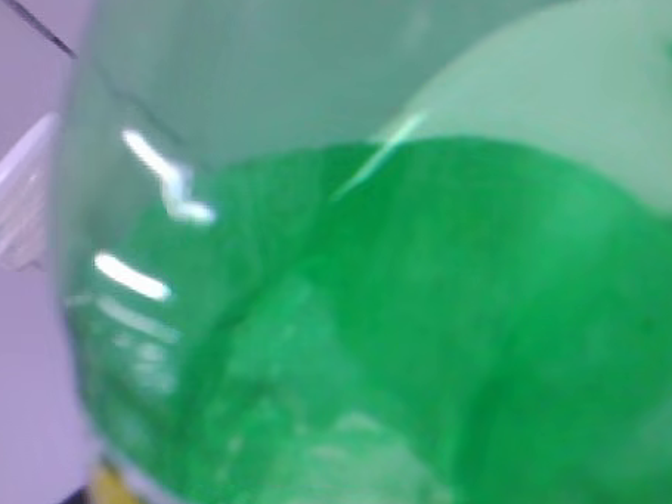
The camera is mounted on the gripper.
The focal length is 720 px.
> Which is farther away in this picture, pixel (0, 105) or pixel (49, 144)?
A. pixel (0, 105)
B. pixel (49, 144)
A
> What is the distance between pixel (24, 181) and pixel (40, 228), measured point to point?
13 millimetres
> How much deeper does pixel (12, 293) sit in the image than pixel (22, 186)?
A. 233 millimetres
B. 69 millimetres
C. 127 millimetres
A
> Which has the larger distance to the camera, pixel (24, 181) or pixel (18, 116)?
A. pixel (24, 181)
B. pixel (18, 116)
B
> the depth at pixel (40, 228)?
A. 187 millimetres
B. 110 millimetres
A
> I need the actual distance from pixel (18, 116) to pixel (0, 105), not the on-screen one.
9 millimetres
